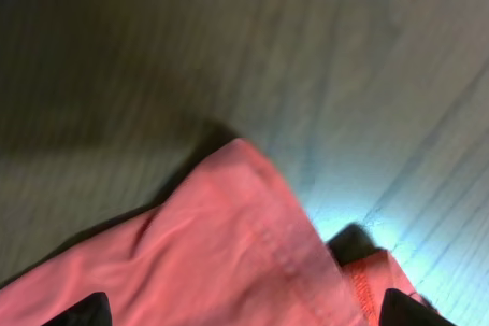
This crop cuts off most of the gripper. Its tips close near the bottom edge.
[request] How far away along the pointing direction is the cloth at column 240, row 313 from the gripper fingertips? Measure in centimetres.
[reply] Approx. 6.6 cm.
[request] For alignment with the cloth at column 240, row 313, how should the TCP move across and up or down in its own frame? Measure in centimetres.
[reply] Left: 0.2 cm, then down: 6.0 cm.
